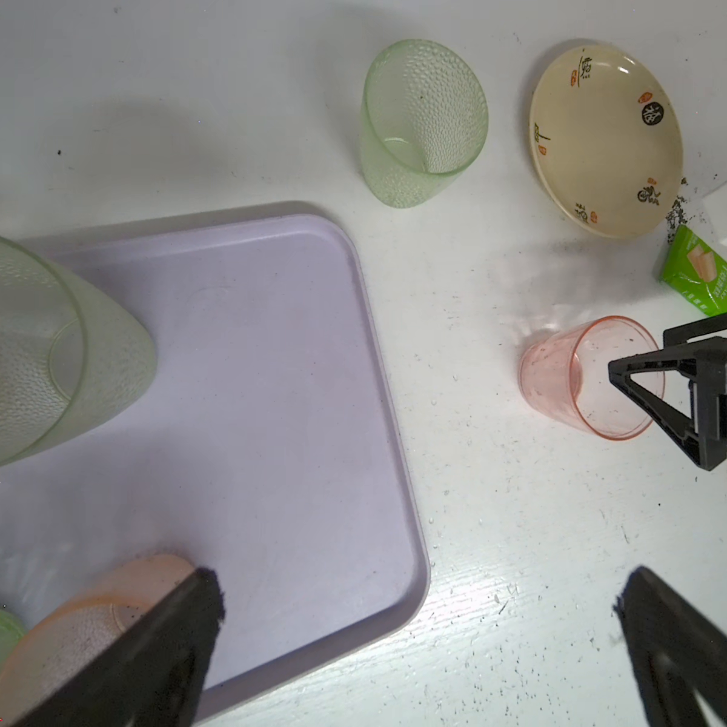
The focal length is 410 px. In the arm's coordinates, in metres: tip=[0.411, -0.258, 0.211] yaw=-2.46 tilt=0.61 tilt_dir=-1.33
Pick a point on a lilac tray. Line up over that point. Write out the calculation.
Lilac tray: at (249, 377)
Where the gripper would land: (332, 458)
Gap right in the image ~ -0.053 m
Gap up in the image ~ 0.051 m
Image right, in the arm's axes = (cos(yaw), sin(yaw)) = (cos(-2.46), sin(-2.46)) = (-0.777, -0.630)
Image up, in the arm's axes = (-sin(yaw), cos(yaw)) = (0.630, -0.777)
Move = gap right * image right + gap up * image up = -0.053 * (-0.777, -0.630) + 0.051 * (0.630, -0.777) = (0.073, -0.006) m
Target = tip + move = (0.411, -0.258) + (0.073, -0.006) = (0.484, -0.264) m
Distance to move = sqrt(0.073**2 + (-0.006)**2) = 0.073 m
Lined up before the move (within 0.02 m)? 0.073 >= 0.02, so no
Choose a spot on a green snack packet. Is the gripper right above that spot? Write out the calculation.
Green snack packet: at (705, 277)
Where the gripper would land: (332, 458)
Gap right in the image ~ 0.317 m
Gap up in the image ~ 0.133 m
Image right, in the arm's axes = (cos(yaw), sin(yaw)) = (cos(-2.46), sin(-2.46)) = (-0.777, -0.630)
Image up, in the arm's axes = (-sin(yaw), cos(yaw)) = (0.630, -0.777)
Move = gap right * image right + gap up * image up = 0.317 * (-0.777, -0.630) + 0.133 * (0.630, -0.777) = (-0.163, -0.303) m
Target = tip + move = (0.411, -0.258) + (-0.163, -0.303) = (0.248, -0.561) m
Distance to move = sqrt((-0.163)**2 + (-0.303)**2) = 0.344 m
Lined up (within 0.02 m)? 0.344 >= 0.02, so no
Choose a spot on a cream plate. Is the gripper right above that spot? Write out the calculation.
Cream plate: at (605, 141)
Where the gripper would land: (332, 458)
Gap right in the image ~ 0.229 m
Gap up in the image ~ 0.242 m
Image right, in the arm's axes = (cos(yaw), sin(yaw)) = (cos(-2.46), sin(-2.46)) = (-0.777, -0.630)
Image up, in the arm's axes = (-sin(yaw), cos(yaw)) = (0.630, -0.777)
Move = gap right * image right + gap up * image up = 0.229 * (-0.777, -0.630) + 0.242 * (0.630, -0.777) = (-0.025, -0.332) m
Target = tip + move = (0.411, -0.258) + (-0.025, -0.332) = (0.386, -0.590) m
Distance to move = sqrt((-0.025)**2 + (-0.332)**2) = 0.333 m
Lined up (within 0.02 m)? 0.333 >= 0.02, so no
